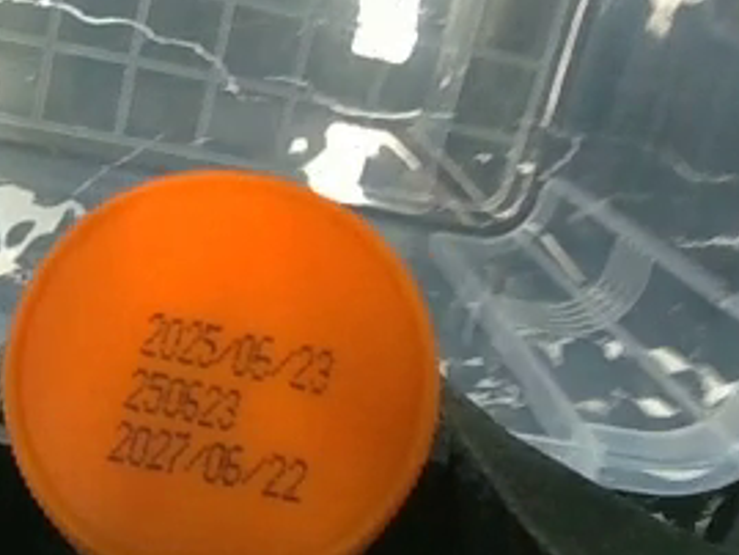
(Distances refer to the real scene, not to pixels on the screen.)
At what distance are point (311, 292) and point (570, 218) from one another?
0.21 meters

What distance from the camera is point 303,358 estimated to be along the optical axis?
95 millimetres

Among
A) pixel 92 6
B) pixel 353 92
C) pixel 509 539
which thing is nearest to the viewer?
pixel 509 539

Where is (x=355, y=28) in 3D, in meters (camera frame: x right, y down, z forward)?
(-0.004, -0.067, 0.290)

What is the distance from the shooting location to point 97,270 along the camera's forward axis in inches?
3.74

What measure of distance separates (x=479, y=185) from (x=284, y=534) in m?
0.23

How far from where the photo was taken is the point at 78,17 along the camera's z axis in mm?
272

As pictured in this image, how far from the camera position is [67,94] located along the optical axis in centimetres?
27.9

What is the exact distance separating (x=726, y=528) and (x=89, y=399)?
337 millimetres

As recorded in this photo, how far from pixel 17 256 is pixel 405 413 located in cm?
22.2

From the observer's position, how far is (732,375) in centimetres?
21.8

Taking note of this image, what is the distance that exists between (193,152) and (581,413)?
0.13 metres

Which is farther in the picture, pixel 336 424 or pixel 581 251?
pixel 581 251

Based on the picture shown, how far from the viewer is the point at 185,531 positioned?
0.09 metres

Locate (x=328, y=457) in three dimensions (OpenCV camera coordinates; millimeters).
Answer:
(-4, 15, 92)

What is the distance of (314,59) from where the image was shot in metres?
0.29

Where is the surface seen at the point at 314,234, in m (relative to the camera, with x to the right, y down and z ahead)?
(-0.005, -0.004, 0.100)

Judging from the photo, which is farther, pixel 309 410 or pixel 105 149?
pixel 105 149

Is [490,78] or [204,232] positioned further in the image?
[490,78]

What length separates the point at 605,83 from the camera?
1.026ft

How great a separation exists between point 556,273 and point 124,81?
0.405 feet

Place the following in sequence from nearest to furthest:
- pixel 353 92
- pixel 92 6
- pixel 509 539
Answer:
pixel 509 539, pixel 92 6, pixel 353 92

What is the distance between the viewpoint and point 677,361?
0.23m
